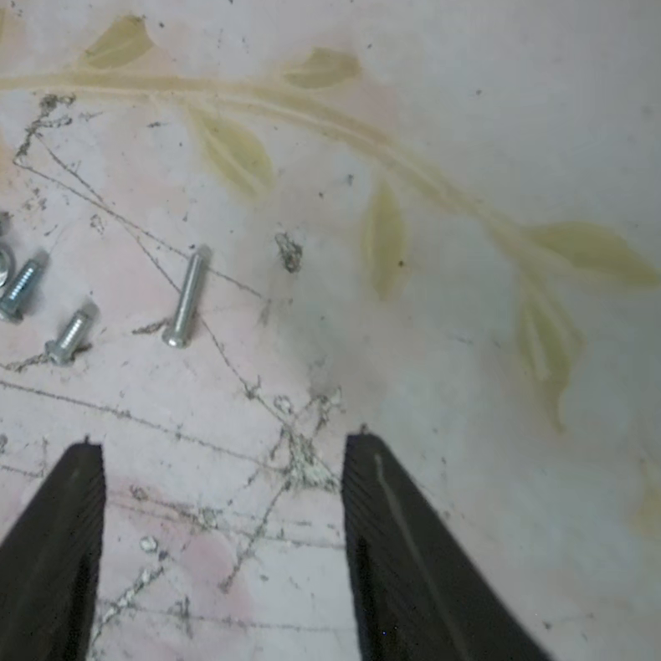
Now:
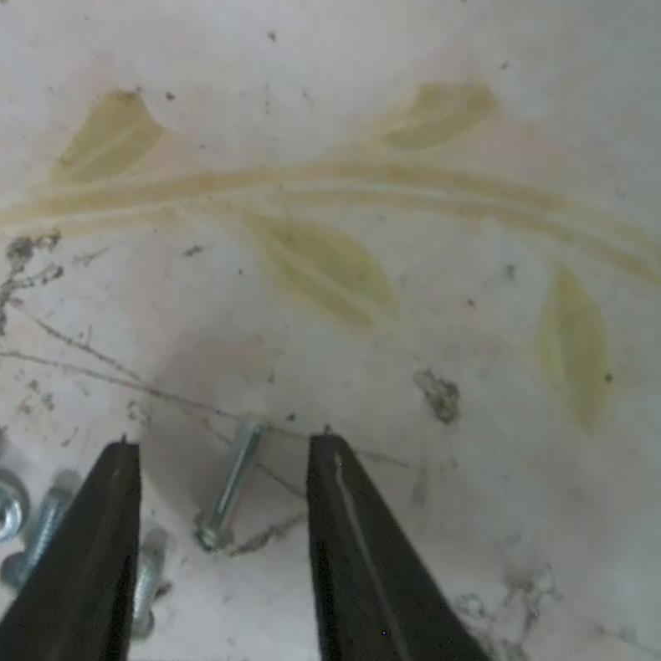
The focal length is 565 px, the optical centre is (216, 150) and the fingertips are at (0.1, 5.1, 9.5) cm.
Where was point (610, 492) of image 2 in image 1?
[389, 344]
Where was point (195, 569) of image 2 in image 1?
[109, 337]
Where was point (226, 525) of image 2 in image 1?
[135, 312]
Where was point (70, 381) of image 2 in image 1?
[60, 193]
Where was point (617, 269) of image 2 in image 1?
[418, 191]
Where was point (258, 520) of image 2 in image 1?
[156, 313]
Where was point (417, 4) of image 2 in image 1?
out of view
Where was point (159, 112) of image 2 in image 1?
[152, 33]
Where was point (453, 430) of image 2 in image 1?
[294, 278]
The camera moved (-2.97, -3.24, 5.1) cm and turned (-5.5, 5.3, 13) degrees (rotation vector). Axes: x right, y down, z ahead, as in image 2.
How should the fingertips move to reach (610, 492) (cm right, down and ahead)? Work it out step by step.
Same point in image 1: (389, 344)
Lens distortion: small
With the camera's turn undone = (389, 344) rotated by (5.5, -5.3, -13) degrees = (361, 246)
Disparity in x = 361 - 610 = -249 px
Pixels from centre = 361 - 216 = 145 px
Depth = (focal length × move right - pixels from centre × move ahead) / disparity = (565 × (-2.97) - 145 × 5.1) / (-249) = (-1678.05 - 739.5) / (-249) = -2417.55 / (-249) = 9.7 cm
Right of the camera ≈ 6.8 cm
Down from the camera ≈ 5.5 cm
From the fingertips = (right, down, depth) - fingertips = (6.8, 5.5, 9.7) - (0.1, 5.1, 9.5) = (6.7, 0.4, 0.2) cm
Is that point where the fingertips would close? no
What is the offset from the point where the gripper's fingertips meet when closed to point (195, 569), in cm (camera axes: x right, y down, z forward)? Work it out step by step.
Same point in image 1: (109, 337)
Lens distortion: small
With the camera's turn undone = (109, 337) rotated by (5.5, -5.3, -13) degrees = (97, 306)
Disparity in y = 306 - 569 = -263 px
Pixels from centre = 306 - 150 = 156 px
Depth = (focal length × move down - pixels from centre × move ahead) / disparity = (565 × (-3.24) - 156 × 5.1) / (-263) = (-1830.6 - 795.6) / (-263) = -2626.2 / (-263) = 10.0 cm
Right of the camera ≈ -0.4 cm
Down from the camera ≈ 6.9 cm
From the fingertips = (right, down, depth) - fingertips = (-0.4, 6.9, 10.0) - (0.1, 5.1, 9.5) = (-0.5, 1.8, 0.5) cm
Is that point where the fingertips would close? no
